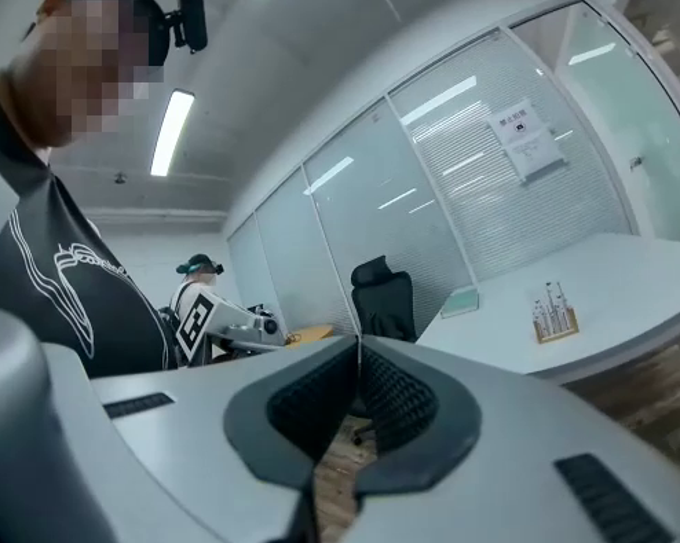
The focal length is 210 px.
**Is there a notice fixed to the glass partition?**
Yes, there is.

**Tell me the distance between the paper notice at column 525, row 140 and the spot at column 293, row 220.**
about 2.24 metres

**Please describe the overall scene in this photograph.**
The photograph shows an indoor workspace with frosted glass partitions, a pale table and an office chair, seen past the closed jaws of a gripper. A person in a dark printed shirt stands close by on the left, and another person wearing headgear is visible farther back. A small holder containing several slender items and a flat pale green object rest on the table.

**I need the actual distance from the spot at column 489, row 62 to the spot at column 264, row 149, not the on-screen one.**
about 2.73 metres

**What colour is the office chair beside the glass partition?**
Black.

